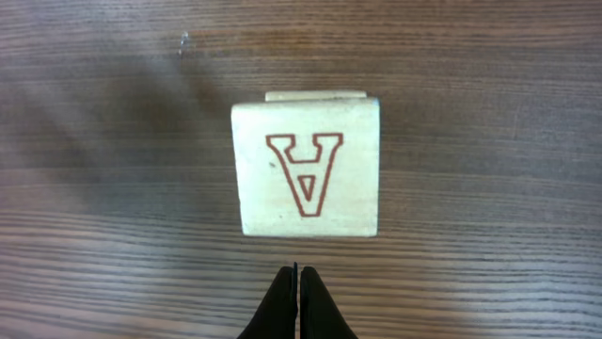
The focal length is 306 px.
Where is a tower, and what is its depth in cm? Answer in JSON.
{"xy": [306, 170], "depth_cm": 6.5}
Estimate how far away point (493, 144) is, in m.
0.204
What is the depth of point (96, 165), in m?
0.232
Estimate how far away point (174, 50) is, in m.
0.206
